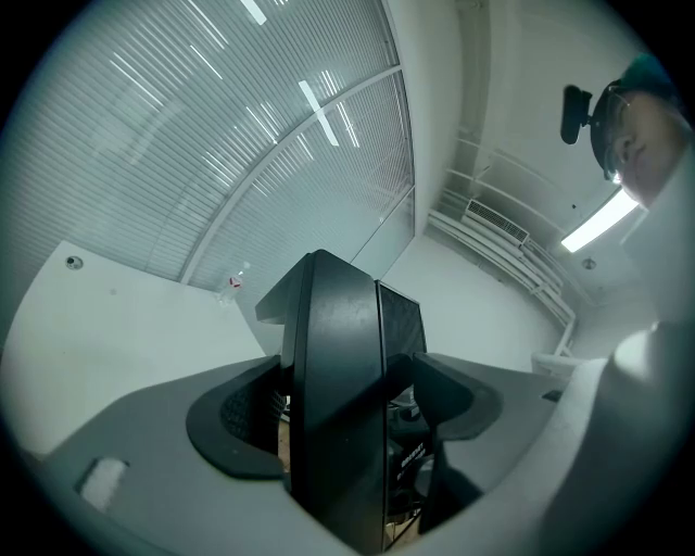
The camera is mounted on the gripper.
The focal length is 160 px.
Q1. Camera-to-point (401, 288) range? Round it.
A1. 2.4 m or so.

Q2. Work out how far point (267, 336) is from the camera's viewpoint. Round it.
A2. 1.2 m.

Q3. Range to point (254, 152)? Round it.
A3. 0.5 m, roughly.

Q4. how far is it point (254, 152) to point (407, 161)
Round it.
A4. The distance is about 1.3 m.

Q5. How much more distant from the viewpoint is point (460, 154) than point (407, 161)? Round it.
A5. Estimated 0.5 m.

